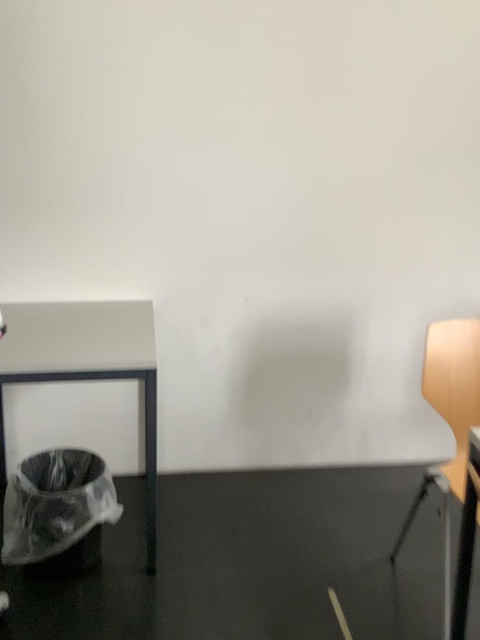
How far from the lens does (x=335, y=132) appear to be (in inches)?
109

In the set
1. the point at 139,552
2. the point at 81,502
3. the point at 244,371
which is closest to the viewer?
the point at 81,502

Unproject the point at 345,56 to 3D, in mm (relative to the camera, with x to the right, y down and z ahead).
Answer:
(378, -936, 2683)

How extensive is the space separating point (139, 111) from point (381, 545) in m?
1.71

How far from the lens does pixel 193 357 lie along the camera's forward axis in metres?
2.99

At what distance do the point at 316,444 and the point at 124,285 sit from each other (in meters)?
1.03

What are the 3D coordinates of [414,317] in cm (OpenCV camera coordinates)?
(68, -1, 305)

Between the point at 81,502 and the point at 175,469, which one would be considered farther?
the point at 175,469

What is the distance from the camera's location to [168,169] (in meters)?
2.73

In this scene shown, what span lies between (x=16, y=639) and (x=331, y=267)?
1632 millimetres

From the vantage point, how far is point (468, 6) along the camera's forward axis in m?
2.68

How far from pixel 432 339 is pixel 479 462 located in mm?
688

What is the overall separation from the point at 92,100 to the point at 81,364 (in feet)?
3.08

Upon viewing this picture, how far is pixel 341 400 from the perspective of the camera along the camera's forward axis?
10.3 ft

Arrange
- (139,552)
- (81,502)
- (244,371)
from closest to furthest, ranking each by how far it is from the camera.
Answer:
(81,502)
(139,552)
(244,371)

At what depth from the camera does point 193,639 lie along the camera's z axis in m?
2.26

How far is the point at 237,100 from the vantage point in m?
2.68

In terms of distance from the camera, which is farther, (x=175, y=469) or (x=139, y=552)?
(x=175, y=469)

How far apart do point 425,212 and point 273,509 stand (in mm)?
1245

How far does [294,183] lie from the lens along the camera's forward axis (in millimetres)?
2807

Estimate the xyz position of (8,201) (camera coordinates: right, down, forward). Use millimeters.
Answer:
(-826, -422, 2699)

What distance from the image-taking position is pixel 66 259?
9.16ft
